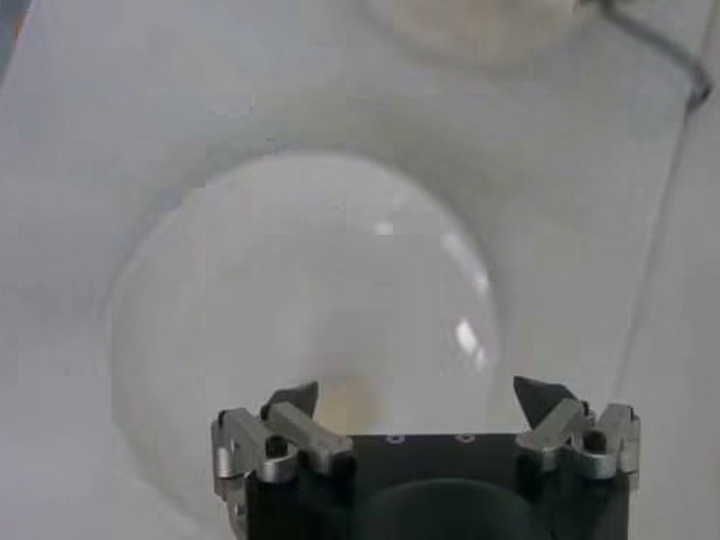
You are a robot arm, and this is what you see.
* **closest to lens, pixel x=544, y=279 or pixel x=82, y=250:** pixel x=82, y=250
* **pixel x=449, y=66 z distance from camera (cm):** 43.5
* **distance from camera to pixel x=428, y=404 (cm):** 42.9
* **greater camera distance (pixel x=691, y=147, pixel x=200, y=156):** pixel x=691, y=147
* **pixel x=145, y=104 camera distance (cm):** 37.3
* **Distance (pixel x=82, y=250, pixel x=200, y=156) (cm):** 10.9
* **real distance pixel x=449, y=66 to pixel x=145, y=104 (cm):** 25.5
